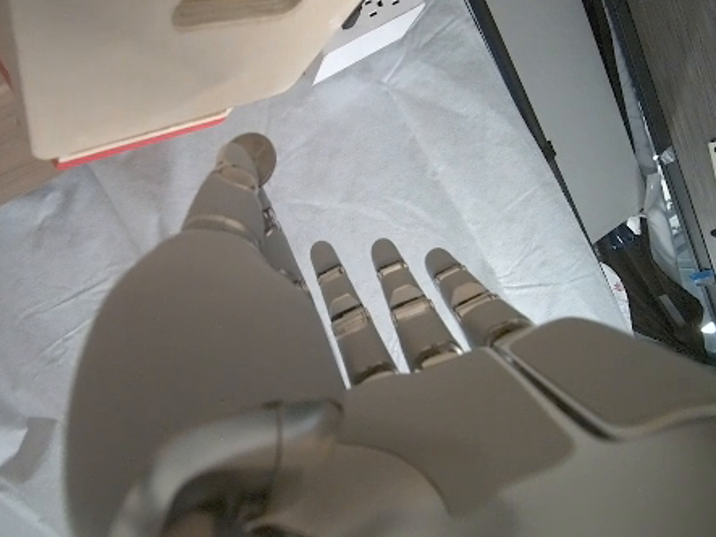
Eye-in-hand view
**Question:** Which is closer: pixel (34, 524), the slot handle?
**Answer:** The nearer one is the slot handle.

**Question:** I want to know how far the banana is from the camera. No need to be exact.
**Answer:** This photo doesn't show any banana.

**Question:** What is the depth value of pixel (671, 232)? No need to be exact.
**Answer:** I'd say 53 in.

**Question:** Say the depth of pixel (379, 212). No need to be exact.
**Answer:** 20 in, roughly.

